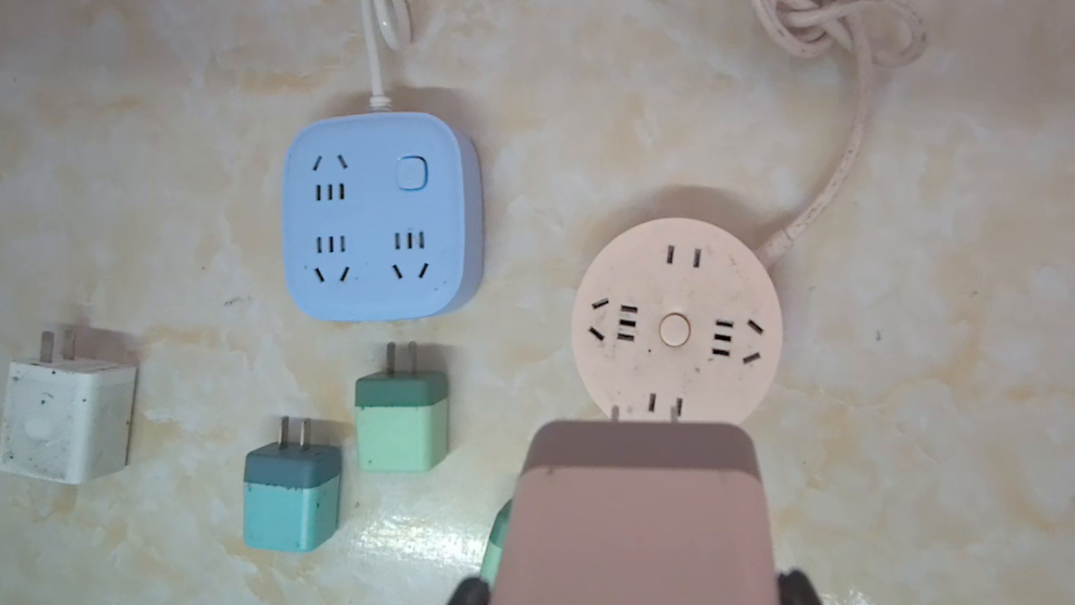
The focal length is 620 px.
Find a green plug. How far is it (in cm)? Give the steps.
Location: (404, 409)
Edges: (355, 407), (448, 407)
Span in pixels = 448 - 355 = 93 px
Real span ~ 4.5 cm
Depth = focal length * real span / span in pixels = 620 * 4.5 / 93 = 30.0 cm
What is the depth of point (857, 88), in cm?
31.3
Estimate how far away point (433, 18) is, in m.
0.345
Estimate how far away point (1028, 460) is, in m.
0.299
